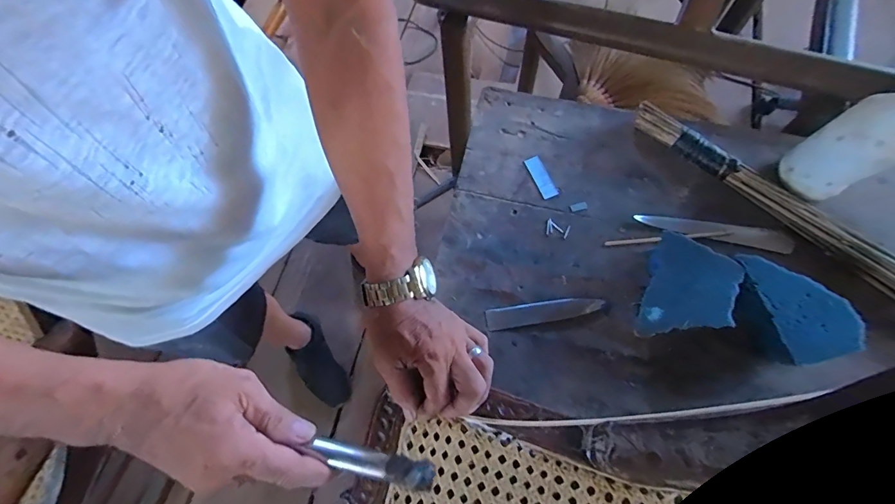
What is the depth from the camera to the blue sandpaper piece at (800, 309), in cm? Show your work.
Edges: (734, 256), (864, 347)
Real span parallel to the image plane ≈ 16.0 cm
Span in the image = √((864 − 734)² + (347 − 256)²) = 159 px
Focal length ≈ 410 px
Distance from the camera = focal length × real span / span in the image = 410 × 16.0 / 159 = 41.3 cm
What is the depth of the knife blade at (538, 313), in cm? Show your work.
Edges: (485, 321), (605, 303)
Real span parallel to the image plane ≈ 13.9 cm
Span in the image = √((605 − 485)² + (321 − 303)²) = 121 px
Distance from the camera = focal length × real span / span in the image = 410 × 13.9 / 121 = 47.1 cm
